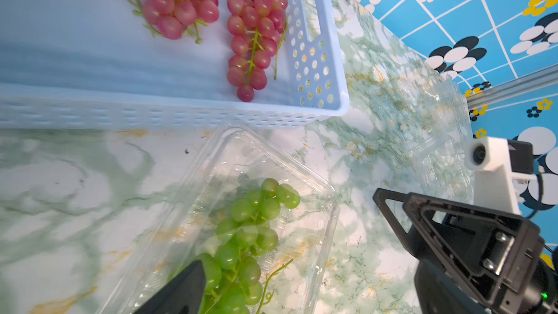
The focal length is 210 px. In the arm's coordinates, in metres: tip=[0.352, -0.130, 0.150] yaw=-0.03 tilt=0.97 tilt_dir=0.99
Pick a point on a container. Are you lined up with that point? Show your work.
Container: pixel (81, 69)
Spot straight below the gripper: (223, 248)
Error right in the picture ≈ -0.117 m
Error up in the picture ≈ 0.126 m
Picture right, in the arm's axes = (cos(yaw), sin(yaw)) = (cos(-0.03), sin(-0.03)) = (1.000, -0.030)
Picture up, in the arm's axes = (-sin(yaw), cos(yaw)) = (0.030, 1.000)
Move = error right · picture right + error up · picture up = -0.117 · (1.000, -0.030) + 0.126 · (0.030, 1.000) = (-0.113, 0.130) m
Goal = tip + move = (0.352, -0.130) + (-0.113, 0.130) = (0.239, 0.000) m
Distance to move = √((-0.113)² + 0.130²) = 0.172 m
Lined up (within 0.02 m)? 0.172 ≥ 0.02, so no
